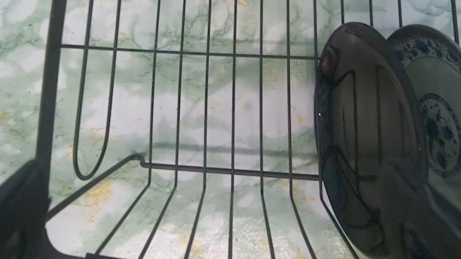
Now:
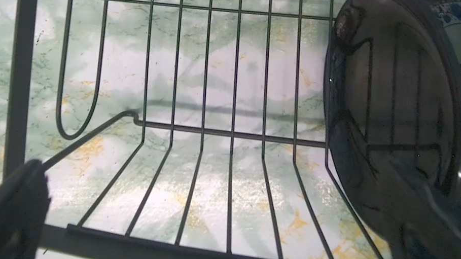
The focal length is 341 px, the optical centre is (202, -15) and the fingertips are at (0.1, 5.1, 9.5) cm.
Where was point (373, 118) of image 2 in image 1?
[361, 150]
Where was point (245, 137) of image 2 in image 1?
[244, 174]
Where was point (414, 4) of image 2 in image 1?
[377, 42]
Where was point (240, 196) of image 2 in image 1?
[243, 234]
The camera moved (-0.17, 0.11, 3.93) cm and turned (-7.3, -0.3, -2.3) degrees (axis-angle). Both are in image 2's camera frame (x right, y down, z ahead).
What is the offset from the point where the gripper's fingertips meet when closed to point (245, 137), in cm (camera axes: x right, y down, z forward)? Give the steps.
In image 1: (244, 174)
Lens distortion: small, but non-square pixels can throw off triangulation
Depth ≈ 30.1 cm
Right of the camera ≈ 3.7 cm
Down from the camera ≈ 12.5 cm
From the fingertips = (right, down, depth) - fingertips = (3.7, 12.5, 30.1) - (0.1, 5.1, 9.5) = (3.6, 7.4, 20.6) cm
Is that point where the fingertips would close? no
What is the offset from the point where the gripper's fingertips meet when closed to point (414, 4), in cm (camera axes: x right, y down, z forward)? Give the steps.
In image 1: (377, 42)
Lens distortion: small
Corrected for the turn = (377, 42) rotated by (7.3, 0.3, 2.3) degrees = (375, 5)
Disparity in x = 375 - 414 = -39 px
Pixels from centre = 375 - 202 = 173 px
Depth = (focal length · move right - pixels from centre · move ahead) / disparity = (341 · (-0.17) - 173 · 3.93) / (-39) = (-57.97 - 679.89) / (-39) = -737.86 / (-39) = 18.9 cm
Right of the camera = (x - centre x) · depth / focal length = (414 - 202) · 18.9 / 341 = 11.8 cm
Down from the camera = (y - centre y) · depth / focal length = (4 - (-15)) · 18.9 / 341 = 1.1 cm
From the fingertips = (right, down, depth) - fingertips = (11.8, 1.1, 18.9) - (0.1, 5.1, 9.5) = (11.7, -4.0, 9.4) cm
Is that point where the fingertips would close? no
